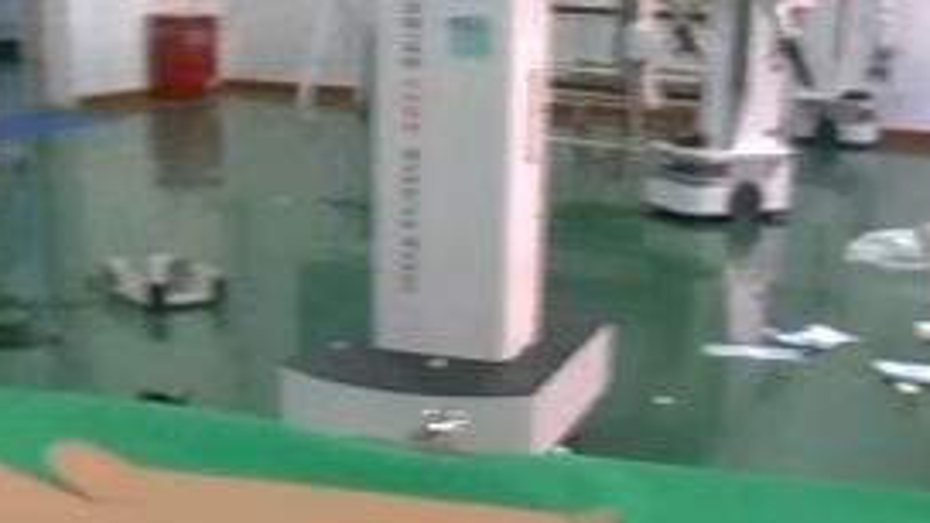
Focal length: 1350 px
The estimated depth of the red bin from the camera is 6.915 m.
